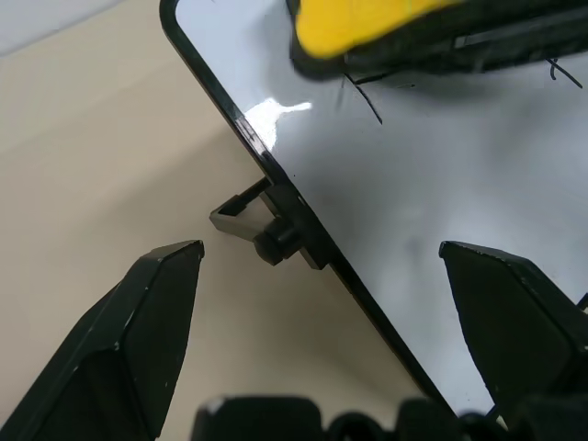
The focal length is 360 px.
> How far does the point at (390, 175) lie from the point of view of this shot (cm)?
Around 12.4 cm.
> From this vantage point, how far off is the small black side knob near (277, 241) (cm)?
Around 10.8 cm.
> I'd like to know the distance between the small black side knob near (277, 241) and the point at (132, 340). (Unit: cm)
Around 5.4 cm.
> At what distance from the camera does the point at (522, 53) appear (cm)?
Around 9.5 cm.
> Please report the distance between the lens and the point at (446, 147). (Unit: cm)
Around 12.6 cm.
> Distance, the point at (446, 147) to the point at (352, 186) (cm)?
Around 3.7 cm.
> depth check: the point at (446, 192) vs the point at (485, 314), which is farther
The point at (446, 192).
